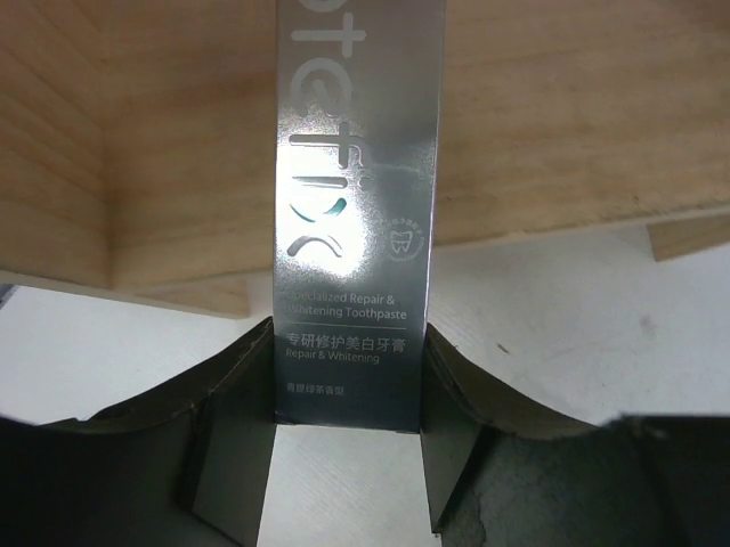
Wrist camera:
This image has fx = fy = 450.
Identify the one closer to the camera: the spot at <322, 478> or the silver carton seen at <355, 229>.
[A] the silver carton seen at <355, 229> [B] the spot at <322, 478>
A
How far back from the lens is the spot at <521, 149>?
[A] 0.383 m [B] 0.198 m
B
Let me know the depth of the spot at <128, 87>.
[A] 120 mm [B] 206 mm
B
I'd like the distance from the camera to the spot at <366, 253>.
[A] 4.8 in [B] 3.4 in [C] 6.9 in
A
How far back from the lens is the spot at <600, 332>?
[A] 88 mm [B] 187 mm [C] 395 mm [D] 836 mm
C
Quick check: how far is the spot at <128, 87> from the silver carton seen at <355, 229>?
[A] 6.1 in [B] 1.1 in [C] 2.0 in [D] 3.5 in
A
